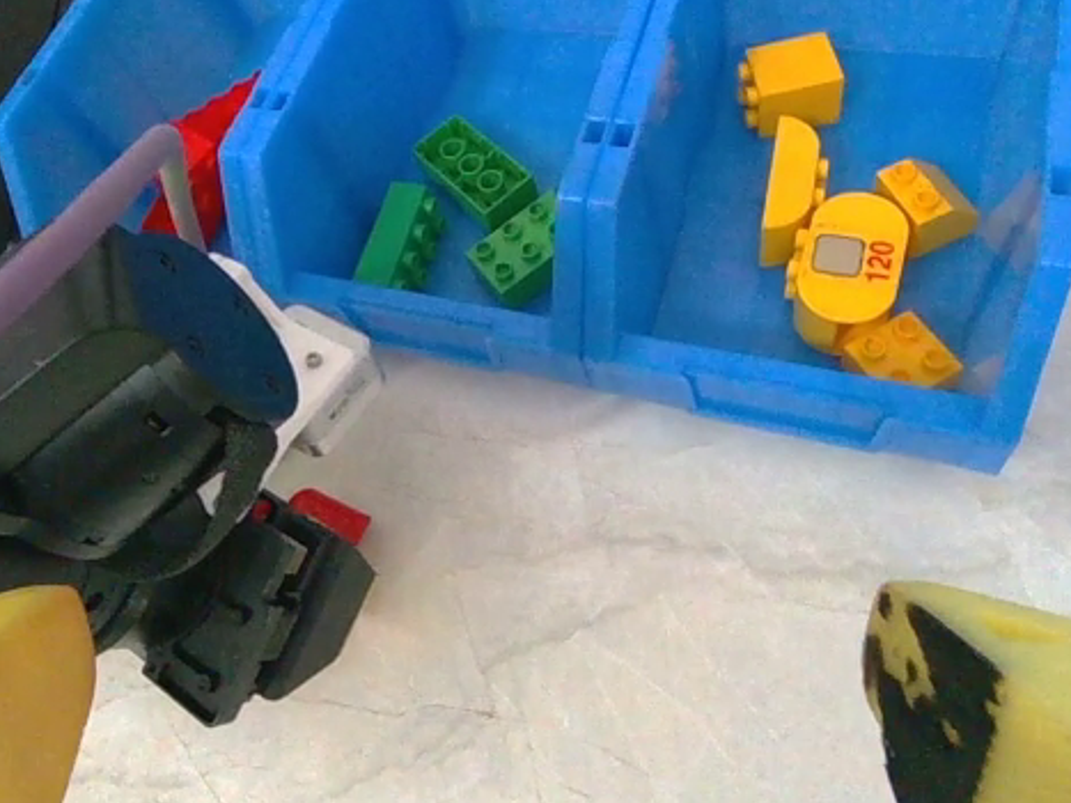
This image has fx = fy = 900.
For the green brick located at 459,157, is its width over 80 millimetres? No.
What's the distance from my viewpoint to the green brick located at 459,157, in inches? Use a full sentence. The camera is separated from the green brick located at 459,157 by 18.2 inches.
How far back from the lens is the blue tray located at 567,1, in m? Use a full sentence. The distance between the lens and the blue tray located at 567,1 is 0.488 metres.
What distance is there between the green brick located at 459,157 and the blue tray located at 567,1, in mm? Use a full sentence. The straight-line distance between the green brick located at 459,157 and the blue tray located at 567,1 is 109 millimetres.
